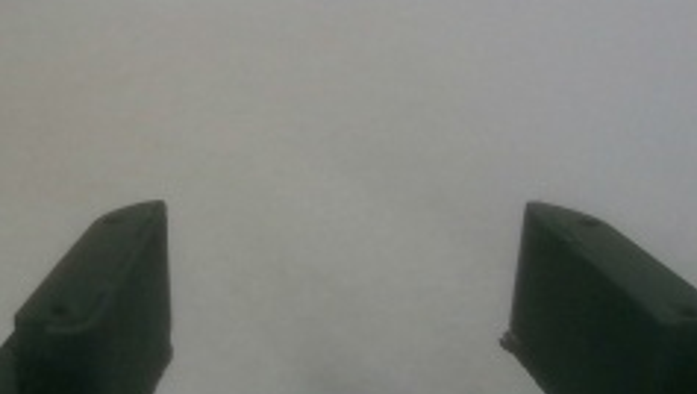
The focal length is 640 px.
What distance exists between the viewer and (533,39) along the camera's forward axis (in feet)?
0.780

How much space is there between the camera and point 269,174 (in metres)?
0.201

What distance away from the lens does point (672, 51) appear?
0.233m

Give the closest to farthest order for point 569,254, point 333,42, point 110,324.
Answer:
point 110,324, point 569,254, point 333,42

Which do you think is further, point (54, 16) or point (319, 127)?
point (54, 16)

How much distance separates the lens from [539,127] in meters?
0.212

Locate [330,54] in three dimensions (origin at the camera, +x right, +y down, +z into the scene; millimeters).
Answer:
(-7, -52, 234)

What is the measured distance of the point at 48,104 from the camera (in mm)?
219

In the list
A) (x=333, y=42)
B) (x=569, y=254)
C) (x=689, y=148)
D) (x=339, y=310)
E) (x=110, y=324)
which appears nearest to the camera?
(x=110, y=324)

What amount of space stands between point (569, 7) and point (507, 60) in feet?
0.129

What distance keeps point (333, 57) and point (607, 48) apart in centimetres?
9.6

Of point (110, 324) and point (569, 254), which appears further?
point (569, 254)

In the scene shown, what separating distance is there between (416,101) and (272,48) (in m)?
0.058

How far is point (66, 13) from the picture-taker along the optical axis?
0.803ft

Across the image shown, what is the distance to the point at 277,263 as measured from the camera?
7.15 inches

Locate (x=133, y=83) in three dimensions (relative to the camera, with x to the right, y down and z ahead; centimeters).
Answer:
(-7.8, -4.1, 22.4)

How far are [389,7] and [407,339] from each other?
138 millimetres

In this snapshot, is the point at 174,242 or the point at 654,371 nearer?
the point at 654,371

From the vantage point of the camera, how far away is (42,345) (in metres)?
0.064

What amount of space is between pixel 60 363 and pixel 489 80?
0.617 ft

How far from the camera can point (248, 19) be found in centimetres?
24.2

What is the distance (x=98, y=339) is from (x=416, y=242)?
128mm

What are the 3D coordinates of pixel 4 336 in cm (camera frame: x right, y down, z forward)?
(-9.5, 3.9, 16.7)
